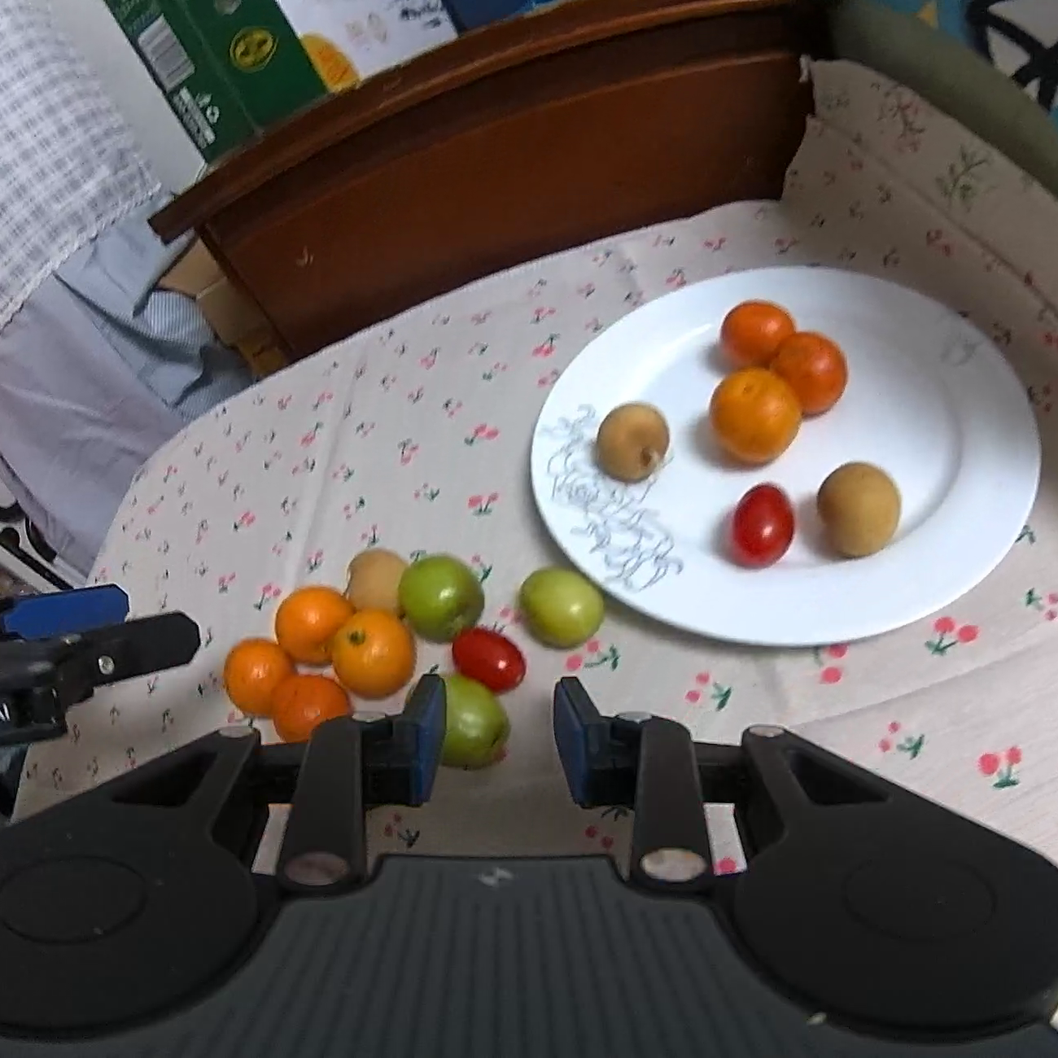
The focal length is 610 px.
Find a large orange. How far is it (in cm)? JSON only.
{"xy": [314, 611], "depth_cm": 22.3}
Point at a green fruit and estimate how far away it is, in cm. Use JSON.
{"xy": [441, 596], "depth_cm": 20.9}
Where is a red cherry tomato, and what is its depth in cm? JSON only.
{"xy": [486, 655], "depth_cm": 19.5}
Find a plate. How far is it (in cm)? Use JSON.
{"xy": [933, 405], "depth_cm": 18.5}
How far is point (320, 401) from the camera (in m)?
0.38
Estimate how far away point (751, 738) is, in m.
0.09
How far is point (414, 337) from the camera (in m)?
0.38
